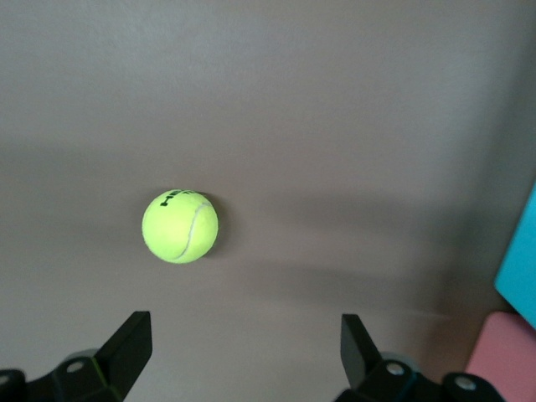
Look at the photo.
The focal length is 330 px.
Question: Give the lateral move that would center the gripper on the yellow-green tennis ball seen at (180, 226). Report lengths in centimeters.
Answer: Left 6.0 centimeters.

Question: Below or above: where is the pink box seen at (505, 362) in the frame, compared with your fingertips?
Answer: Below.

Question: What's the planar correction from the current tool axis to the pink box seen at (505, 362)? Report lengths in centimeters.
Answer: Right 24.7 centimeters; down 11.7 centimeters.

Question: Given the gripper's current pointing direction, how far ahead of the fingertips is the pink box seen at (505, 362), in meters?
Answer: Approx. 0.142 meters.

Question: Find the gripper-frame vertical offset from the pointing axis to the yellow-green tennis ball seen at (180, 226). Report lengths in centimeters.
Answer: Up 2.9 centimeters.

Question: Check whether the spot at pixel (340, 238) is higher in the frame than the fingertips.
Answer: Yes.

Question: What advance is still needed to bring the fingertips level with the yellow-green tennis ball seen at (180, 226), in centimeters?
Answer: Approx. 10.0 centimeters.

